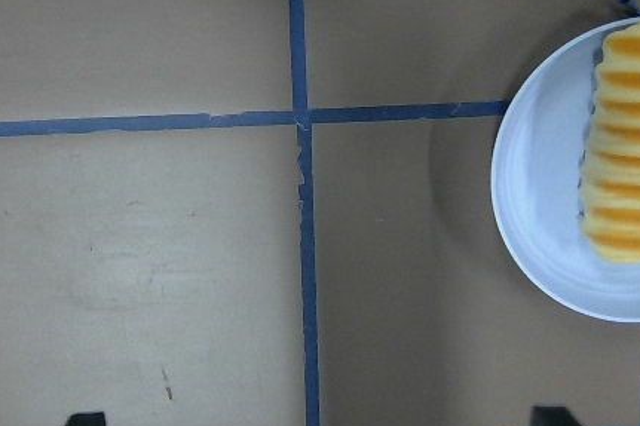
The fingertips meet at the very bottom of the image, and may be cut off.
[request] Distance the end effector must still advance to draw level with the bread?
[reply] 275 mm.
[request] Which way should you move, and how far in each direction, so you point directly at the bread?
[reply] Right by 220 mm, up by 29 mm.
